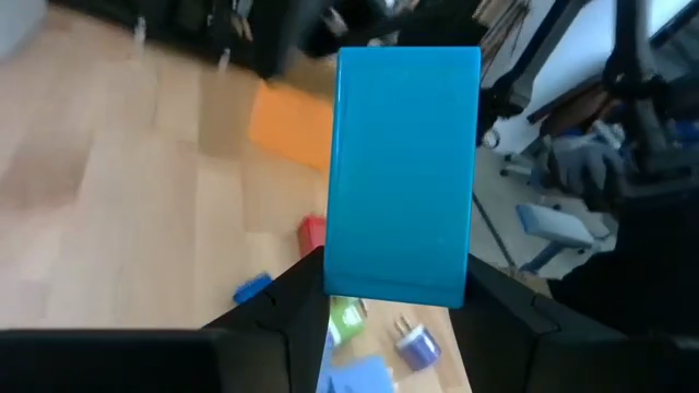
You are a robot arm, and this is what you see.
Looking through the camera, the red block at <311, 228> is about 0.368 m away.
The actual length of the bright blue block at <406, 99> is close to 0.061 m.
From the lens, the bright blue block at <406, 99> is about 0.084 m away.
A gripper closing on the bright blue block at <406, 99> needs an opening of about 0.033 m.
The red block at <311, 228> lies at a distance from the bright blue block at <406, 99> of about 0.294 m.
